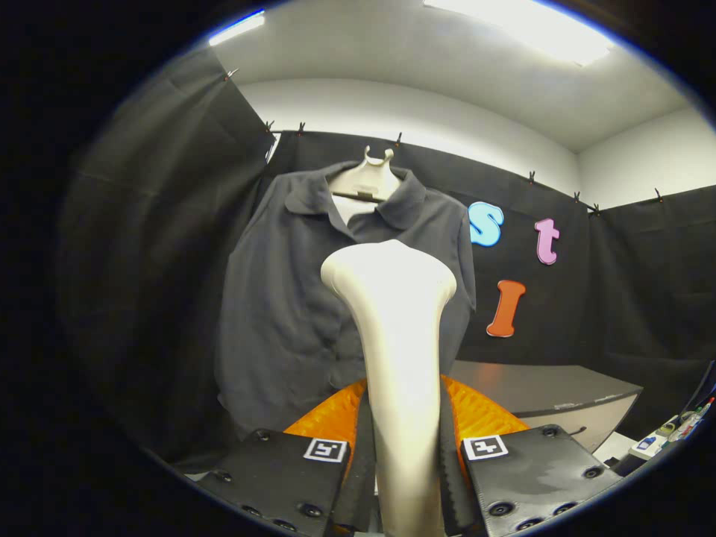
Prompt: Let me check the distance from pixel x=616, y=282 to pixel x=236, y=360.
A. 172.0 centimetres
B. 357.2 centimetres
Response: A.

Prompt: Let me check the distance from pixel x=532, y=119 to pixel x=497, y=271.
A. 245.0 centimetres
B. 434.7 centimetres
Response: A.

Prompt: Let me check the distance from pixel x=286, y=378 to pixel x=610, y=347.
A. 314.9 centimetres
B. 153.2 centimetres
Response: B.

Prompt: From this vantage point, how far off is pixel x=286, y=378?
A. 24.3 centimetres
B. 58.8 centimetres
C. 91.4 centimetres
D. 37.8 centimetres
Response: D.

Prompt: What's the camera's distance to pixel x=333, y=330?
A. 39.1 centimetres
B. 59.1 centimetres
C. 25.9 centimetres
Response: A.

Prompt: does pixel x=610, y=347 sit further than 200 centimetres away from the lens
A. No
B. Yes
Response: A.

